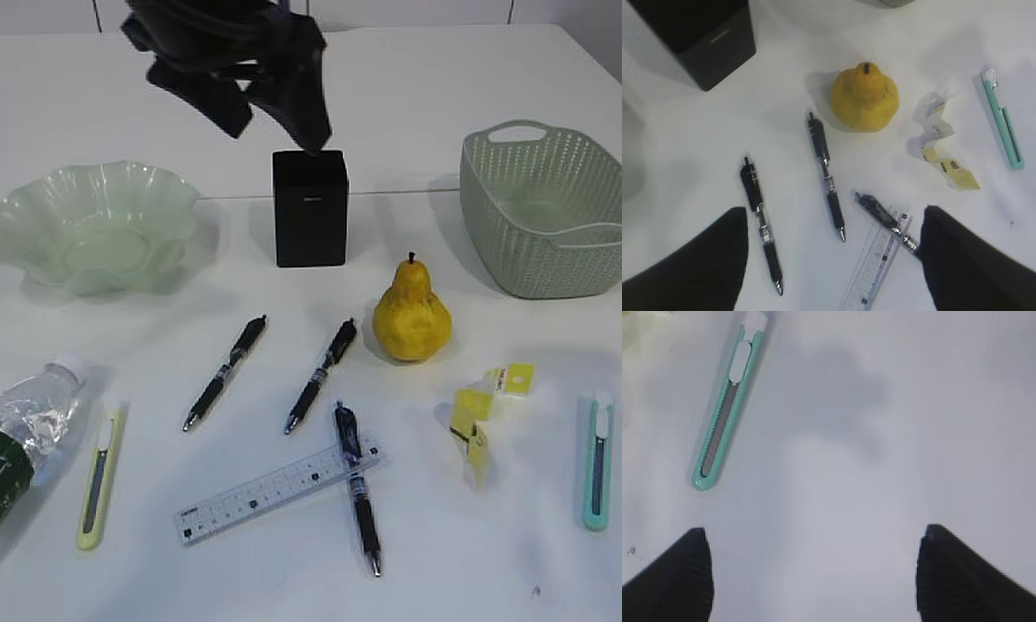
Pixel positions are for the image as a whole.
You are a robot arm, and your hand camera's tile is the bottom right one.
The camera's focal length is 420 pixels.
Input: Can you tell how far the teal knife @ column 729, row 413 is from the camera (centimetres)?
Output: 28.5 cm.
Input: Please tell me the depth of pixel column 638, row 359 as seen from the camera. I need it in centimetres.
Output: 29.1 cm.
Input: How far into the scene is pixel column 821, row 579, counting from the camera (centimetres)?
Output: 30.0 cm.
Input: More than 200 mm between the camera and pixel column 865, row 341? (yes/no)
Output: Yes.
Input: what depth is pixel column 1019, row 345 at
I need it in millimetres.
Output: 289 mm.
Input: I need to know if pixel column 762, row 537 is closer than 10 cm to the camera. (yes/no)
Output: No.
